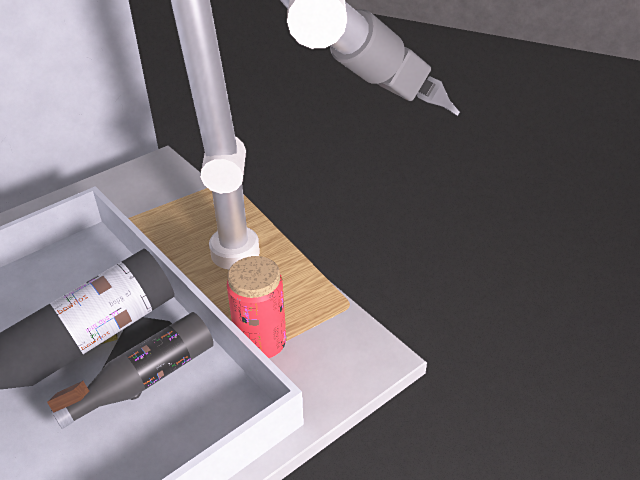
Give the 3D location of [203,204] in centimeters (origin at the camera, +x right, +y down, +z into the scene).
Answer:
(-22.7, -6.9, 130.0)

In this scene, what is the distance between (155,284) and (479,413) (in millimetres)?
1304

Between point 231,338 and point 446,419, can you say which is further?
point 446,419

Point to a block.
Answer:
(68, 396)

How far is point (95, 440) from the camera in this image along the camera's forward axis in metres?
0.91

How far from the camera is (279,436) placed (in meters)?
0.90

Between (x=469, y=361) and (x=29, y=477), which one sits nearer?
(x=29, y=477)

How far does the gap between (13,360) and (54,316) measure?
0.08 m

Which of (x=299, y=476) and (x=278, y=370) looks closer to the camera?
(x=278, y=370)

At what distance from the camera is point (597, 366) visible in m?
2.10

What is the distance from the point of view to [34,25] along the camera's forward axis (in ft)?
4.04

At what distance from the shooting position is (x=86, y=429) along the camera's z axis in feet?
3.01

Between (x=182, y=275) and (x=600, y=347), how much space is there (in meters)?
1.61

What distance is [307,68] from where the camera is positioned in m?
3.66

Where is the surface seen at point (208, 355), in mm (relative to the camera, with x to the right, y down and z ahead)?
(-169, 175, 1014)

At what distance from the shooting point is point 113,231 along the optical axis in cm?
122.5

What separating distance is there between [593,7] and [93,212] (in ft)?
10.78

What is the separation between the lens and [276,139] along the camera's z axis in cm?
312.0
